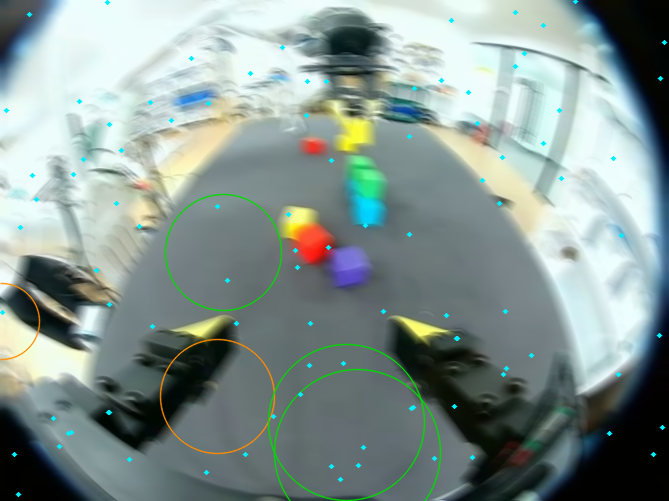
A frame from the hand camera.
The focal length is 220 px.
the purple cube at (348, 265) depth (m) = 0.22
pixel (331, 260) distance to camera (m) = 0.23
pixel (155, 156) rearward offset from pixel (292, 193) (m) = 1.83
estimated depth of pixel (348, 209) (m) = 0.33
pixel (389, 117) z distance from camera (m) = 3.41
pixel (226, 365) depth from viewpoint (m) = 0.17
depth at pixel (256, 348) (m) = 0.18
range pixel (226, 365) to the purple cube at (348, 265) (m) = 0.15
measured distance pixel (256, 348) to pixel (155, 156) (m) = 3.18
